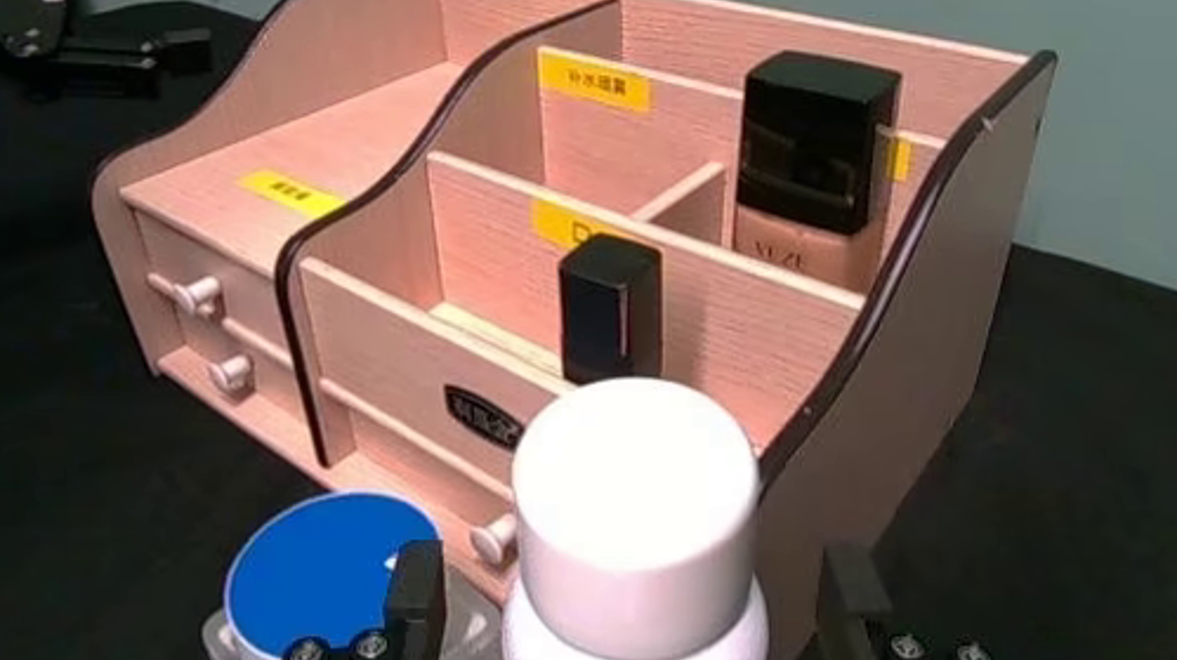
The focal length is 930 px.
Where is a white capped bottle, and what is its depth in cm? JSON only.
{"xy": [635, 536], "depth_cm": 12.3}
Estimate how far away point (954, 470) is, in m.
0.325
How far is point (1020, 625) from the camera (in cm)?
27.2
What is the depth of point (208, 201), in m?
0.337
